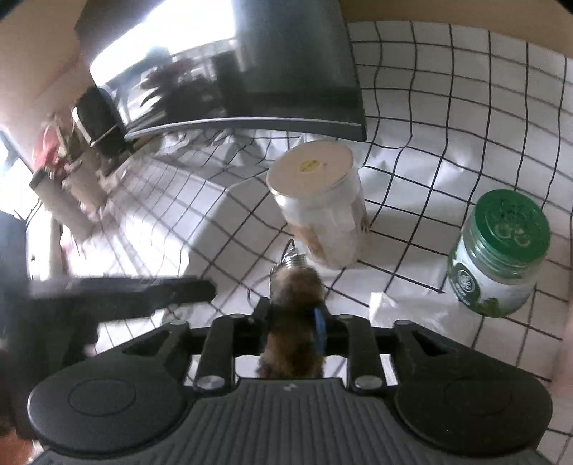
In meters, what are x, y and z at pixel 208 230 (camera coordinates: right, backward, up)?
(-0.094, -0.304, 0.016)

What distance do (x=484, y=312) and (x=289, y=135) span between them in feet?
1.00

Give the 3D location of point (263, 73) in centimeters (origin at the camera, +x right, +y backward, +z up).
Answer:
(-2.6, -22.7, 17.0)

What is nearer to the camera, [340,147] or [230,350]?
[230,350]

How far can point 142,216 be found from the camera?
0.37 metres

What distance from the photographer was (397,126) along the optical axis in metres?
0.26

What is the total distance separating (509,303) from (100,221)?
71.5 centimetres

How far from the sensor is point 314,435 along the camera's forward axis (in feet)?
0.14

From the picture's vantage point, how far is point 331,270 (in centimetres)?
24.7

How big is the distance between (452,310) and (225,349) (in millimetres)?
192

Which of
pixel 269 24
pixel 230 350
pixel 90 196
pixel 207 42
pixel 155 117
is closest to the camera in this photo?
pixel 230 350

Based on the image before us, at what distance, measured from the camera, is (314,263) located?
10.03 inches

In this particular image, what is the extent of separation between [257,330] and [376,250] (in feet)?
0.58

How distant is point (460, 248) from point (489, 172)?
11.6 cm

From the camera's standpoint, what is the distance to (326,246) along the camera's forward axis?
225mm

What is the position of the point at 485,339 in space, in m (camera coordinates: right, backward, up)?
(0.156, -0.160, -0.076)

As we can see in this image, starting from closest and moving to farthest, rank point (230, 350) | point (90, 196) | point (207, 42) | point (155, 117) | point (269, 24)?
point (230, 350) < point (269, 24) < point (207, 42) < point (155, 117) < point (90, 196)

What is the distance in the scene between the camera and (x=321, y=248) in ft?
0.75

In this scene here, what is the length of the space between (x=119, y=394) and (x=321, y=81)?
24.5cm

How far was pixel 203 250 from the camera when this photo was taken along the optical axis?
30.3cm

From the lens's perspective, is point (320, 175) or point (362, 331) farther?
point (320, 175)

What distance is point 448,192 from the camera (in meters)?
0.24

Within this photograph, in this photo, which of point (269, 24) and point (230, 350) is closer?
point (230, 350)
